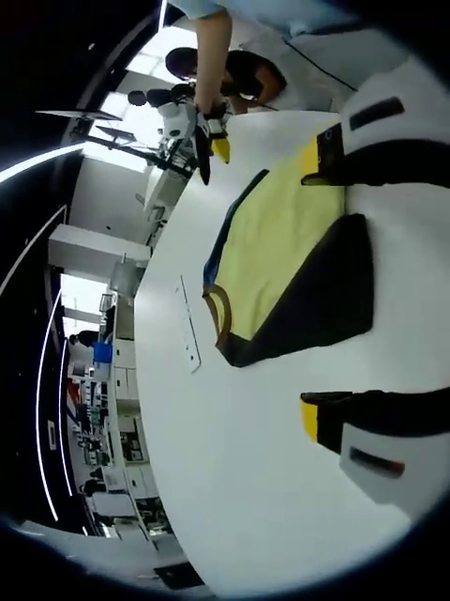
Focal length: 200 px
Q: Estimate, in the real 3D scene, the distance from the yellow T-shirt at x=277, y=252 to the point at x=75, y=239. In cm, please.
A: 443.4 cm
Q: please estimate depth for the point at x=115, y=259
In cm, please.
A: 368.3 cm
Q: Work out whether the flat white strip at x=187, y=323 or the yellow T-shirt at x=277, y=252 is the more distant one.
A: the flat white strip
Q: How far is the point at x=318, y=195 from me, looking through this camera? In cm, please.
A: 22.0 cm
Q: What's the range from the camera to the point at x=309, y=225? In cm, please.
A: 23.7 cm
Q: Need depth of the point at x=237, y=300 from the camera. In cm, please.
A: 34.5 cm
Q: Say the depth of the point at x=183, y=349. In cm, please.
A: 49.3 cm
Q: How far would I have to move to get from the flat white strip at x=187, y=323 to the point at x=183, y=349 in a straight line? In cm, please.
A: 7.1 cm
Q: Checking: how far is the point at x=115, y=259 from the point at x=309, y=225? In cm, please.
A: 419.6 cm
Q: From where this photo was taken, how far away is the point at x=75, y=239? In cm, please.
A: 324.8 cm
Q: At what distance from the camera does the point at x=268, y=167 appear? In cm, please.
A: 35.0 cm
